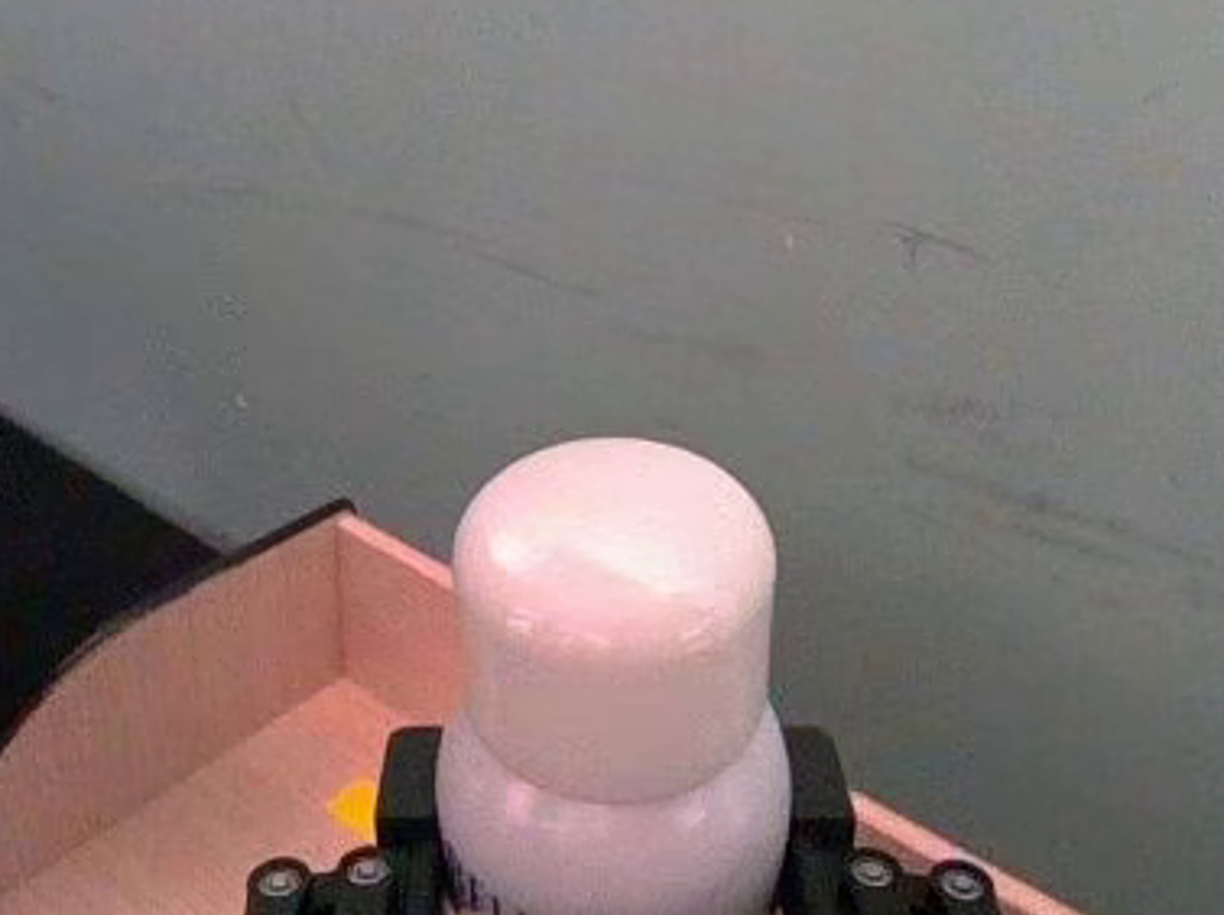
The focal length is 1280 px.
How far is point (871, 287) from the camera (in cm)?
32.1
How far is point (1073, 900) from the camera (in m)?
0.347
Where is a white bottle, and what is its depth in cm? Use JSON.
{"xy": [612, 770], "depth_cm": 12.9}
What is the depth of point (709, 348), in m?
0.360
